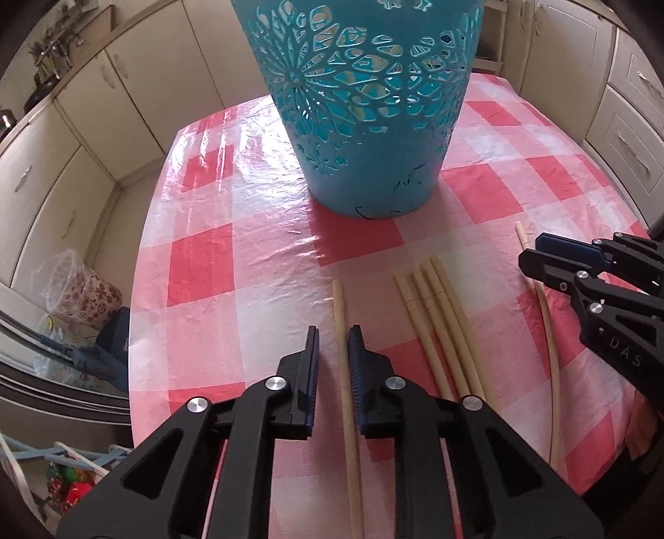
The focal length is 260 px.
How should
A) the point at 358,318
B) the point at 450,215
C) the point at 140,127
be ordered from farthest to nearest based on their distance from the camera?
the point at 140,127
the point at 450,215
the point at 358,318

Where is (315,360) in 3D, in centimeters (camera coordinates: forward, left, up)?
(9.6, 0.6, -3.6)

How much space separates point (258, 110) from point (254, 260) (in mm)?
216

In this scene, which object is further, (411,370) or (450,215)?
(450,215)

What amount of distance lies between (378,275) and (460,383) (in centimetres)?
7.6

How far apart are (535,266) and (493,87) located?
0.326m

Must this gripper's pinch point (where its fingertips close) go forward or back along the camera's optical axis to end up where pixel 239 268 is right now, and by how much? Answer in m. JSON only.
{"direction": "forward", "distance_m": 0.026}

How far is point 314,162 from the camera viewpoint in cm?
13.4

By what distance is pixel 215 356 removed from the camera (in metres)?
0.130

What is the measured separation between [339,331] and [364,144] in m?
0.094

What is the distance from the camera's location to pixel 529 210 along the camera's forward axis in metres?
0.151

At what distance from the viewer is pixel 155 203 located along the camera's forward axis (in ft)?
0.636

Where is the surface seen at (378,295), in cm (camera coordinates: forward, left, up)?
(13.8, -2.6, -1.4)

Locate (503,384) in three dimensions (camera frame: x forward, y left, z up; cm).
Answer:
(10.3, -9.3, -6.1)

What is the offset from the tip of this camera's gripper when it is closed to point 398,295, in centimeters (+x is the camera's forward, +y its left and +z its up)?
(0.6, -3.8, 2.1)

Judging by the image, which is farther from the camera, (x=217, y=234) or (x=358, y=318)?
(x=217, y=234)

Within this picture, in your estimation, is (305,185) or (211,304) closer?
(211,304)

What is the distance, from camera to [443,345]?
0.119 m

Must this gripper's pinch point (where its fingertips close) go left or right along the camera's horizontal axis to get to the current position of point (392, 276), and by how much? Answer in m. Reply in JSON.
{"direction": "right", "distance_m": 0.036}

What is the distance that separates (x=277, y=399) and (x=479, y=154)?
9.32 inches

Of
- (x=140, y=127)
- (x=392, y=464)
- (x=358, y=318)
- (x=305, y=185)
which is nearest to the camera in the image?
(x=392, y=464)

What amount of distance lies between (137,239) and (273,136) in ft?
3.017

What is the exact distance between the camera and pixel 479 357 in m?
0.112

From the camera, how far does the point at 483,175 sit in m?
0.172

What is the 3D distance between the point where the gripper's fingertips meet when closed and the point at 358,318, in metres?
0.018

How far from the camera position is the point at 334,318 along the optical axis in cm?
13.5

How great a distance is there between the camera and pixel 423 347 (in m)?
0.121
